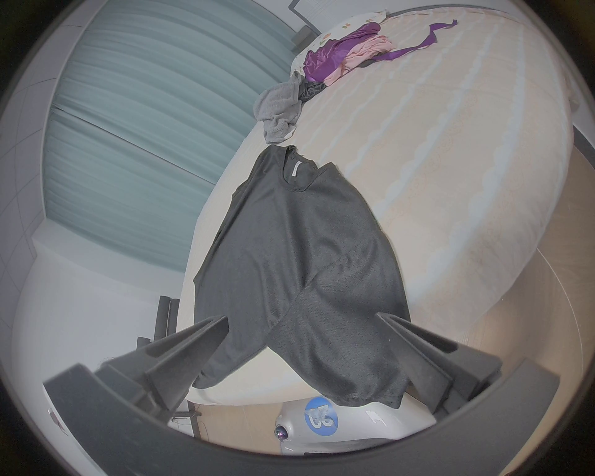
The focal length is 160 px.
The surface at 376,100 and the surface at 309,357 are 38 centimetres apart.
The z-distance from the camera to the surface at 260,268 is 27 centimetres.
Of the surface at 201,263 and the surface at 376,100, the more remote from the camera is the surface at 201,263.
The offset in depth of the surface at 218,253 relative to the surface at 284,306 is 28 centimetres.
